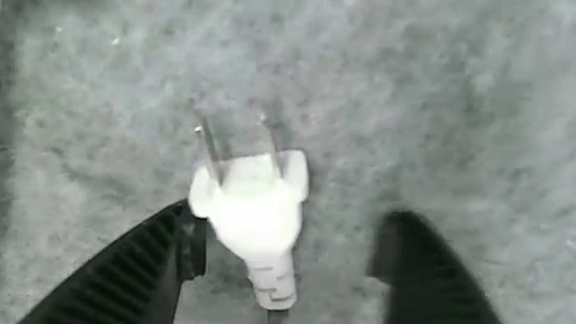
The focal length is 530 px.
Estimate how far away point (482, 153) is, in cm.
12.3
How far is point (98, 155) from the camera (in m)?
0.121
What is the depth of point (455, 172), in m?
0.125
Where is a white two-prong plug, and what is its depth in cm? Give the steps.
Location: (251, 198)
Edges: (190, 206), (301, 218)
Size in pixels = √((301 − 190)² + (218 − 206)²) = 112 px
True size ≈ 2.5 cm
Distance from the camera = focal length × true size ÷ size in pixels = 530 × 2.5 ÷ 112 = 11.8 cm
